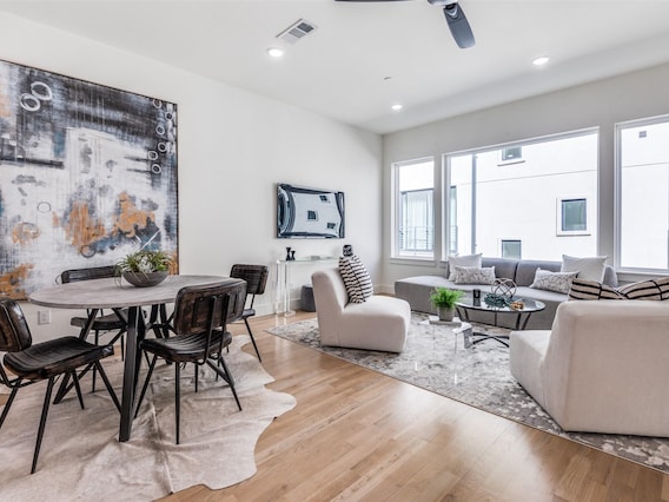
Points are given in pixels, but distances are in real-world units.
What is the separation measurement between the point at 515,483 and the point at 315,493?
0.90 meters

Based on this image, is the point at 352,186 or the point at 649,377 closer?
the point at 649,377

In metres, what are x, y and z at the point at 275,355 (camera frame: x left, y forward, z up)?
(0.56, 3.20, -0.97)

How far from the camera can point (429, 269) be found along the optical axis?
5951 millimetres

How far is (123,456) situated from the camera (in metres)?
1.71

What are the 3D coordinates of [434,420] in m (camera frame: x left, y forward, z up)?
(-0.61, 2.09, -1.03)

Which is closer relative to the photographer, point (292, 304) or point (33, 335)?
point (33, 335)

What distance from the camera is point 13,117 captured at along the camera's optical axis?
9.43 feet

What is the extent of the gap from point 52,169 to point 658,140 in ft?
21.2

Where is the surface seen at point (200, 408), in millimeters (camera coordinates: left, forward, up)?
(862, 2206, -1014)

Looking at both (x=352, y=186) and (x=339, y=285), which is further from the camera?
(x=352, y=186)

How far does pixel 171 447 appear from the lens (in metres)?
1.79

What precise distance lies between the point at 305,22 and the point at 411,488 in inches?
136

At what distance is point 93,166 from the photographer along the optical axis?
10.8ft

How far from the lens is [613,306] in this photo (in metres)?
1.80

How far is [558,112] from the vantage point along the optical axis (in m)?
4.57

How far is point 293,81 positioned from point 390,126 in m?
2.41

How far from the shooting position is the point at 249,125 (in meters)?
4.56

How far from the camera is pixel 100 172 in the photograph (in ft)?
11.0

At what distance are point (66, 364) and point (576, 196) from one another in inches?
240

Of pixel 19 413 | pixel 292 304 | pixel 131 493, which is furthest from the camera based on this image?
pixel 292 304

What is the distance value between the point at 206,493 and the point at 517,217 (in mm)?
5693

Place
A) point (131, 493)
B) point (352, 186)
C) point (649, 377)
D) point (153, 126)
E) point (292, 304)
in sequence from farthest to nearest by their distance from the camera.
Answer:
1. point (352, 186)
2. point (292, 304)
3. point (153, 126)
4. point (649, 377)
5. point (131, 493)
